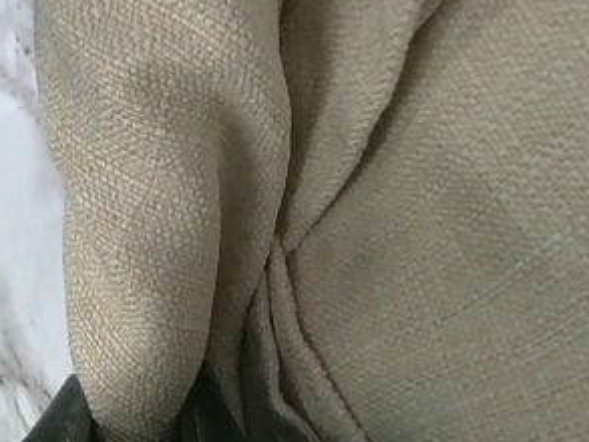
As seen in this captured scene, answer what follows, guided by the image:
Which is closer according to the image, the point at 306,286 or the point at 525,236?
the point at 525,236

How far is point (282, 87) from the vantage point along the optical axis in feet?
0.35

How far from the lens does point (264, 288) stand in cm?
12.4

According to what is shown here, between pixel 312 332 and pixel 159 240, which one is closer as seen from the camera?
pixel 159 240

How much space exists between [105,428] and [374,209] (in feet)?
0.17

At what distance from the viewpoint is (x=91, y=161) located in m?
0.10

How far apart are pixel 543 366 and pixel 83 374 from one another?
6.2 centimetres

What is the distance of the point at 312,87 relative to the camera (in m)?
0.11

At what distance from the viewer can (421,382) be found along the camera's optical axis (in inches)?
4.42

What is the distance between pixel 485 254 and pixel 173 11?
0.161 ft

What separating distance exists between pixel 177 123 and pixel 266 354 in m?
0.04

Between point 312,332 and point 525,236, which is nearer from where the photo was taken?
point 525,236

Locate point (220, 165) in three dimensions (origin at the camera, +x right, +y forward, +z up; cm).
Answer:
(-1.0, 10.8, 0.7)

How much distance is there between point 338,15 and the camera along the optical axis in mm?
108

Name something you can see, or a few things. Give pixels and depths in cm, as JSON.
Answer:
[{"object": "napkin", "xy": [497, 163], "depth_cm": 10.2}]

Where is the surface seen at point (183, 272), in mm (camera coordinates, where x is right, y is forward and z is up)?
(-15, 106, -7)

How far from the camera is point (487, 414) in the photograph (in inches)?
4.14

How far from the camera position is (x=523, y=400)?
0.331 ft
